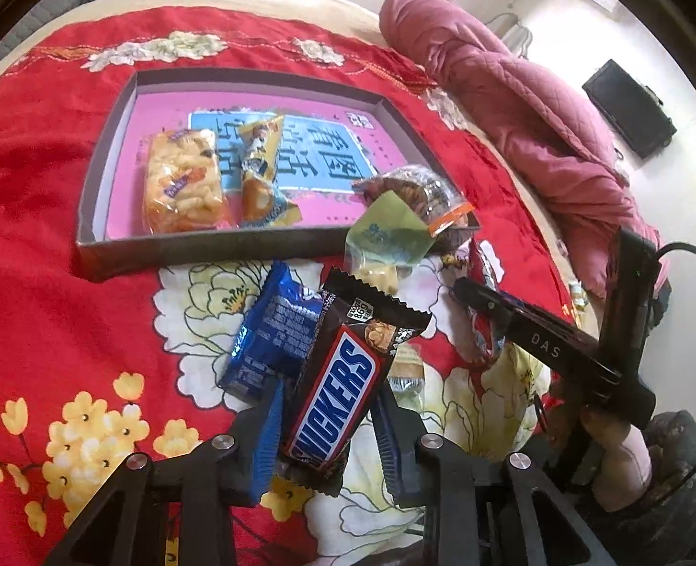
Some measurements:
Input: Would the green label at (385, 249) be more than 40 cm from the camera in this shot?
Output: No.
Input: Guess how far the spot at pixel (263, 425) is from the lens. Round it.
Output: Approximately 8 cm.
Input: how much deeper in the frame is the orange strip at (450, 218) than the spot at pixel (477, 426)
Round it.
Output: Approximately 4 cm.
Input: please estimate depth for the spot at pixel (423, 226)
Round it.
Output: Approximately 20 cm.
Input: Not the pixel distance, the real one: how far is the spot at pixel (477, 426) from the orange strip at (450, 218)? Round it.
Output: Approximately 16 cm.
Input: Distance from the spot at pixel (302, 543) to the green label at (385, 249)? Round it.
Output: Approximately 18 cm.
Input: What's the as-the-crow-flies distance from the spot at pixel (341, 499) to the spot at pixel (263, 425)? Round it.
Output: Approximately 8 cm.
